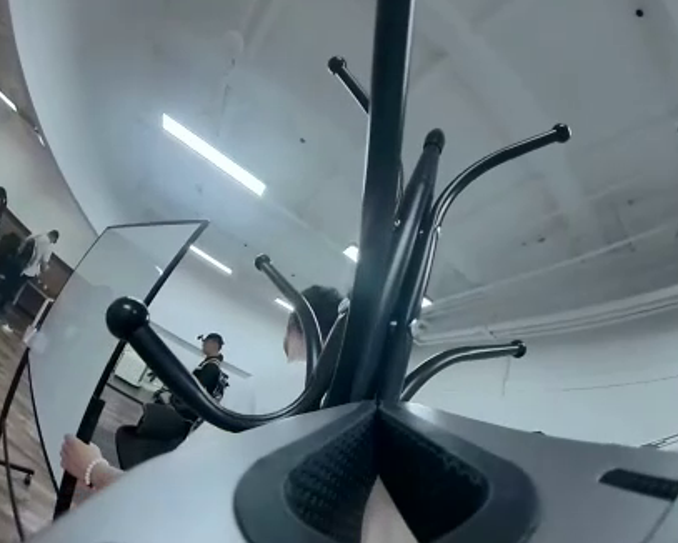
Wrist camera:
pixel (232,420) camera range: 114 millimetres
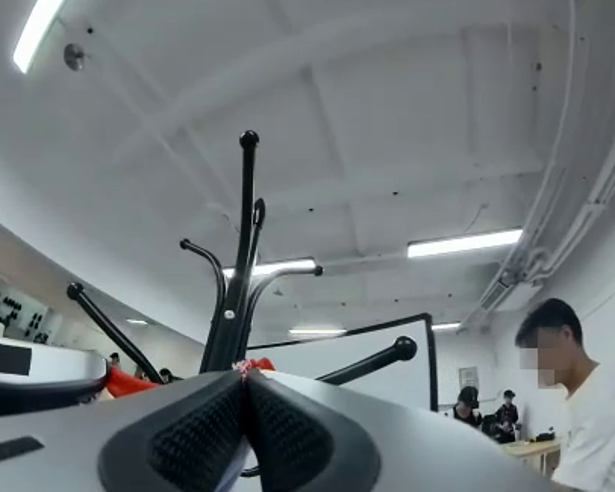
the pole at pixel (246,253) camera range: 284 millimetres
